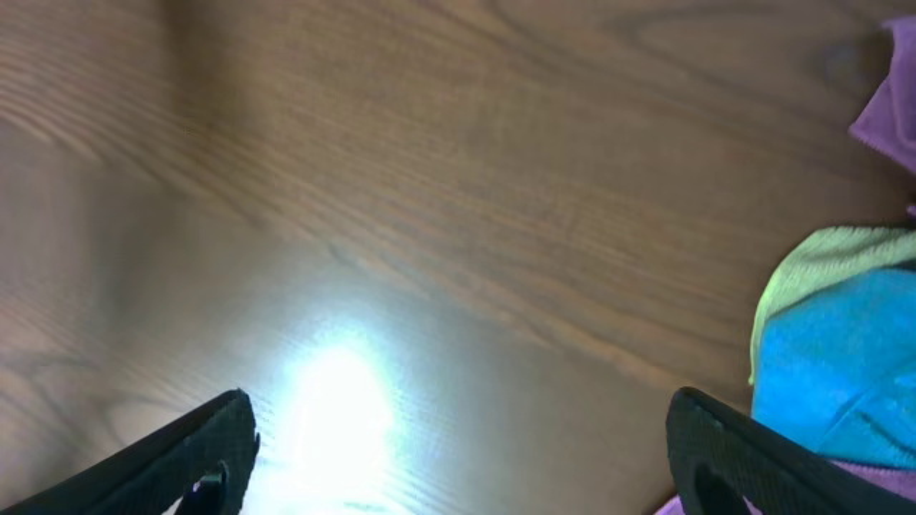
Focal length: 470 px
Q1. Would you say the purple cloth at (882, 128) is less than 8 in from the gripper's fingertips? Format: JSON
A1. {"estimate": false}

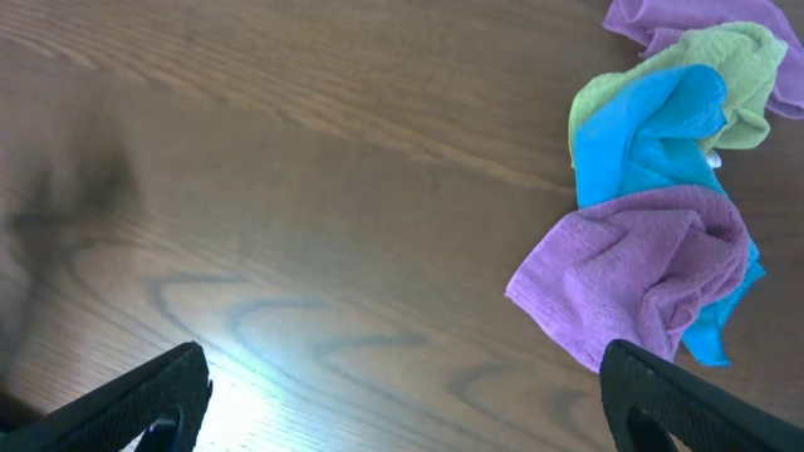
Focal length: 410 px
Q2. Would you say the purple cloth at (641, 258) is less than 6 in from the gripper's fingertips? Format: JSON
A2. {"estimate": false}

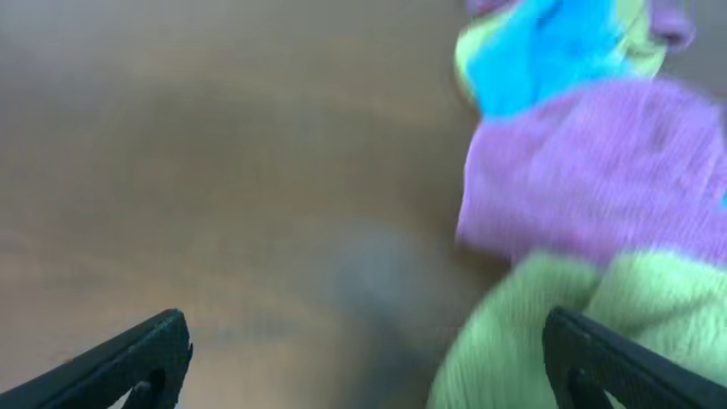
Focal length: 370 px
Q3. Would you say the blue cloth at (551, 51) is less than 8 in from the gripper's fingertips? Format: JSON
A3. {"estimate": false}

